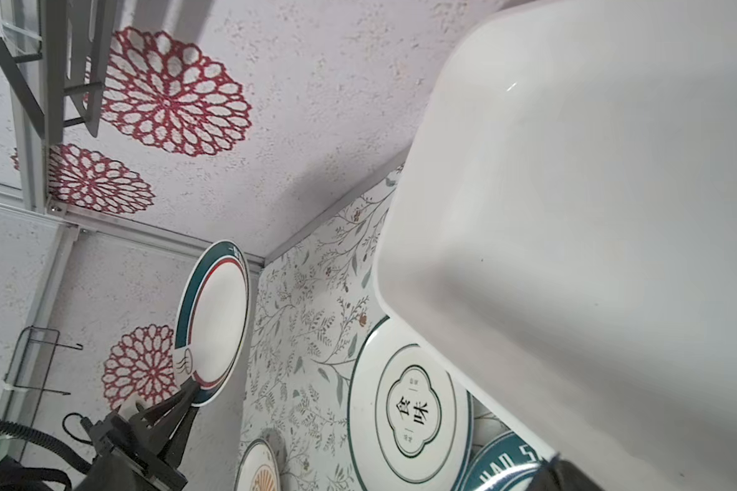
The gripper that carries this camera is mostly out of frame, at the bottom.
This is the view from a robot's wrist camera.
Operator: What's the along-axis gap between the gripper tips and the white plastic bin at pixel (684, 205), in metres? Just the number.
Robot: 0.175
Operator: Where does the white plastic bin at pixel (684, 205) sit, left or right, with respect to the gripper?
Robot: right
